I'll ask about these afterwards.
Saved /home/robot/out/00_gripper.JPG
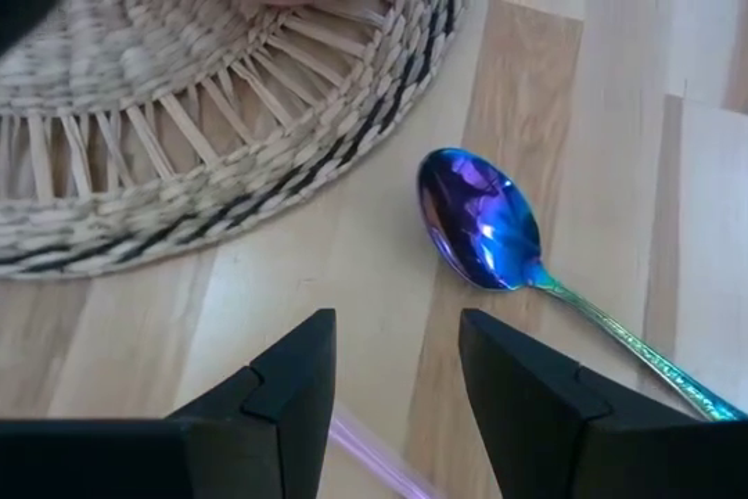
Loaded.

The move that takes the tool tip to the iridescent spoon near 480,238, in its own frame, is 3.3 cm to the right, 0.4 cm up and 6.0 cm forward.
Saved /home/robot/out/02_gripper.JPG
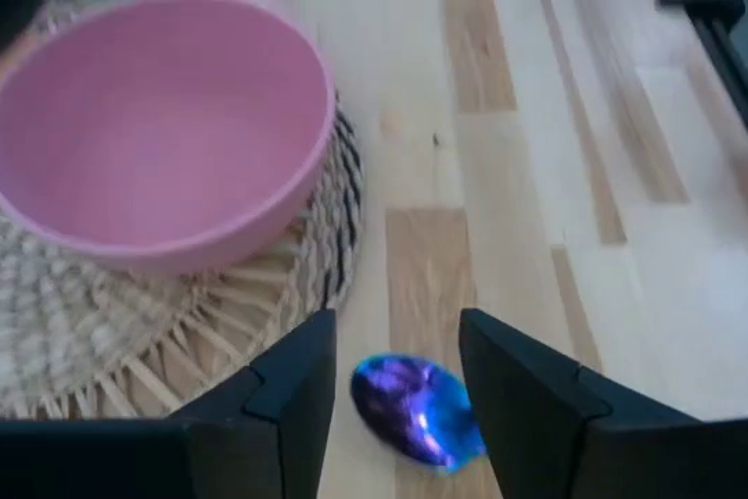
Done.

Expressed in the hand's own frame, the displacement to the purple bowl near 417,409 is 1.3 cm to the right, 6.9 cm down and 5.6 cm forward.
